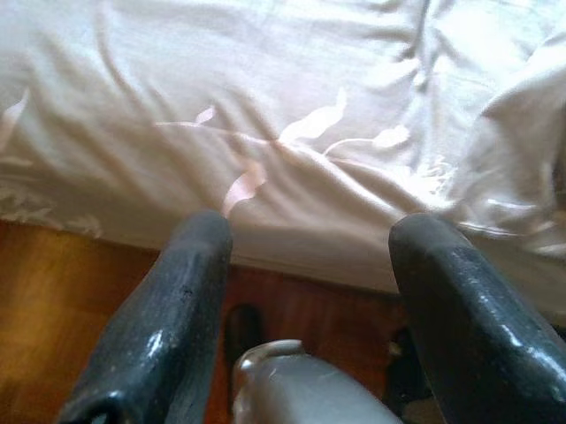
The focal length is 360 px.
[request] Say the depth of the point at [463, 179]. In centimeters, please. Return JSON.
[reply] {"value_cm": 28.2}
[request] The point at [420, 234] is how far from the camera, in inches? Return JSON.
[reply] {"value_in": 3.4}
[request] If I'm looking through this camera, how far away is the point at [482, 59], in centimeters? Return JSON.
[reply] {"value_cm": 30.9}
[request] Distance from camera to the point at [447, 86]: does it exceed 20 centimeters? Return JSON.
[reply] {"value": true}
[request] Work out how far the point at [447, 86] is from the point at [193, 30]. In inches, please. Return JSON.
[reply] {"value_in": 8.4}
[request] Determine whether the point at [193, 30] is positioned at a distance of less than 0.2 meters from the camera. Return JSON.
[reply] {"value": false}
